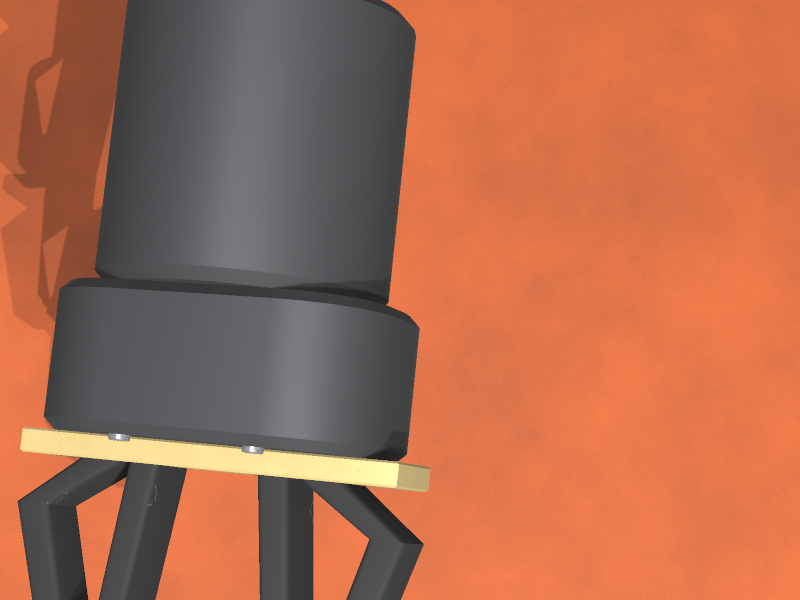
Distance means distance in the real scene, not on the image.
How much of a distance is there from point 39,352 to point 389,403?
1.178 ft

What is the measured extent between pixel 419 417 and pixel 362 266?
335 mm

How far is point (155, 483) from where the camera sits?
1.424 feet

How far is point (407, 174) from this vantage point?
30.11 inches

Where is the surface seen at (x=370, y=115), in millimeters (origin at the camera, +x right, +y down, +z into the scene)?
(-7, -43, 424)

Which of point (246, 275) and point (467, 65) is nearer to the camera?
point (246, 275)

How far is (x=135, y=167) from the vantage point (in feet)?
1.38

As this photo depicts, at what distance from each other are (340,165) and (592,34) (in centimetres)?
38.1

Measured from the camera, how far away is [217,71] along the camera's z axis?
1.354 ft

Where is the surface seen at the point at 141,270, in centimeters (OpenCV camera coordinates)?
(-5.9, -0.7, 41.5)

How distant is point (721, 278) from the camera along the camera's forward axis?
76.5 cm

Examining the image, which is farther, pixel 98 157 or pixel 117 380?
pixel 98 157

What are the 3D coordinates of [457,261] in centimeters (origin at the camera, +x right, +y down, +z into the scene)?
(2.4, -1.6, 76.1)

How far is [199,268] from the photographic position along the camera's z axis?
0.41m

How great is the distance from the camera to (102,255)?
0.43 metres

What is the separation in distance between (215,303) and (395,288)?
349mm

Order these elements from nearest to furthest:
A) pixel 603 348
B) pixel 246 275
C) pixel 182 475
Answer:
1. pixel 246 275
2. pixel 182 475
3. pixel 603 348

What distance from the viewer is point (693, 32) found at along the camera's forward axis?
0.78m

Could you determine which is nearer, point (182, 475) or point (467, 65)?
point (182, 475)

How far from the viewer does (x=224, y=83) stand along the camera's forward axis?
412 mm

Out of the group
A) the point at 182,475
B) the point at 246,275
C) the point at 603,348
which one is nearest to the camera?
the point at 246,275

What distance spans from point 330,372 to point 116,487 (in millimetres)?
356

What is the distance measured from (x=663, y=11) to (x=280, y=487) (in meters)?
0.42
